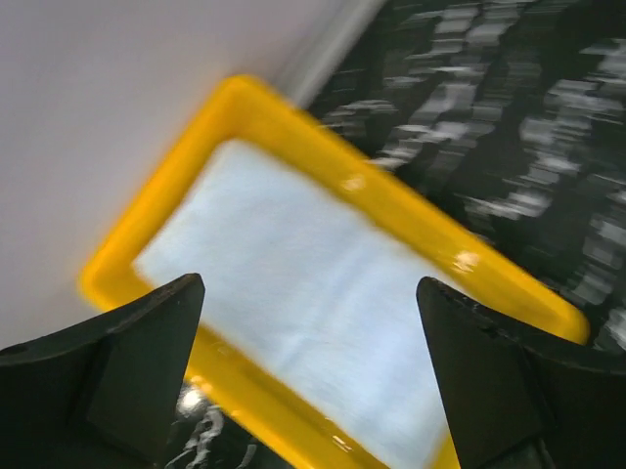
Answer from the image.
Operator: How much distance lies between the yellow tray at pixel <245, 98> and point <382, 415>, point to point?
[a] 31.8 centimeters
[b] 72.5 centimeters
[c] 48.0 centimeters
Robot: a
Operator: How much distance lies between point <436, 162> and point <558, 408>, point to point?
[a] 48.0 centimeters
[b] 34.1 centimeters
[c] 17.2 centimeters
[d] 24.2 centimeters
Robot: b
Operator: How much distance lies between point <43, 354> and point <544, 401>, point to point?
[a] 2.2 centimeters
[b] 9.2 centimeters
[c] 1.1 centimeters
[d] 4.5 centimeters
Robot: b
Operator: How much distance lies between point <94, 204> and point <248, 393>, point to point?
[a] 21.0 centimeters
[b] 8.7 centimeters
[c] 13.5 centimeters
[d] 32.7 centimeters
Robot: a
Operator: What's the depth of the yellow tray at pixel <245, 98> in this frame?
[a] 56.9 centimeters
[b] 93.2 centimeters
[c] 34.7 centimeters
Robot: c
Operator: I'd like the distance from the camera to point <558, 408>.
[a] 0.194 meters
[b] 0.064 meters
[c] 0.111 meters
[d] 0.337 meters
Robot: b
